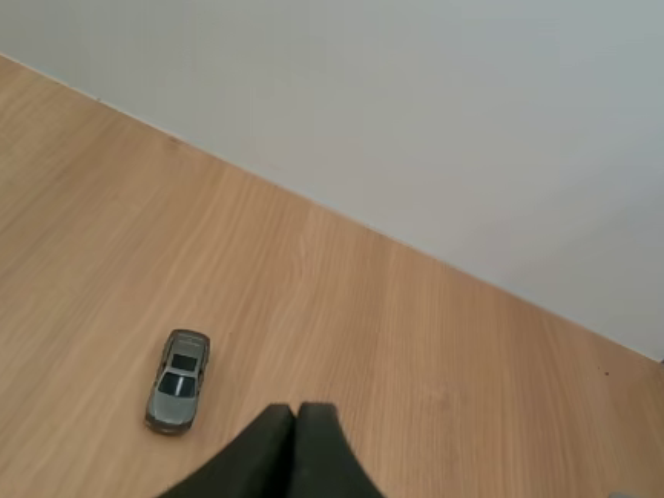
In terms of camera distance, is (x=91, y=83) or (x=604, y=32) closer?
(x=604, y=32)

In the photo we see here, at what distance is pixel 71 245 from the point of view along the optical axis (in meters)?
0.401

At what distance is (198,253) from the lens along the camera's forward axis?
0.444 metres

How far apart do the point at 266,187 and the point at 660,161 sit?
1.099 ft

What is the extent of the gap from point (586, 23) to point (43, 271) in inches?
15.98

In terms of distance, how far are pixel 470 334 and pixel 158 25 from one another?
35.8 centimetres

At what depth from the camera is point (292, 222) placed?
0.515 meters

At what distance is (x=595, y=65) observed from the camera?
1.432 feet

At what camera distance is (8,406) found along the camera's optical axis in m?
0.311

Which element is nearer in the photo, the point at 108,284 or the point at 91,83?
the point at 108,284

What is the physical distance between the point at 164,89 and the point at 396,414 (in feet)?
1.063

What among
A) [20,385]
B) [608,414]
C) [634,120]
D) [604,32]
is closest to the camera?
[20,385]

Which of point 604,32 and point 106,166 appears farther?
point 106,166

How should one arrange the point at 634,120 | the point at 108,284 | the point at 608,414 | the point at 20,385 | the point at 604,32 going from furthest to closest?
the point at 608,414 → the point at 634,120 → the point at 604,32 → the point at 108,284 → the point at 20,385

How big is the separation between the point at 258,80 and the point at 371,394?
0.869ft

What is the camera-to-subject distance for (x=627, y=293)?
56.1cm

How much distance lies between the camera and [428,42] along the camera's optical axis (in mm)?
447

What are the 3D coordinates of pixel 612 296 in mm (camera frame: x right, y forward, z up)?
(275, 565, -47)

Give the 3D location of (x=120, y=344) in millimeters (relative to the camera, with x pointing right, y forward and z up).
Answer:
(-127, 363, -58)

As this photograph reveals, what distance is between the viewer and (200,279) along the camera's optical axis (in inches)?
16.79

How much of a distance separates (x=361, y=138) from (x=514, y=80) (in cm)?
13.2

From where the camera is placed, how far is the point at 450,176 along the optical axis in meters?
0.513

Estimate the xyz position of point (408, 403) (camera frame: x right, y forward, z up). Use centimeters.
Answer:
(5.6, 42.5, -11.2)
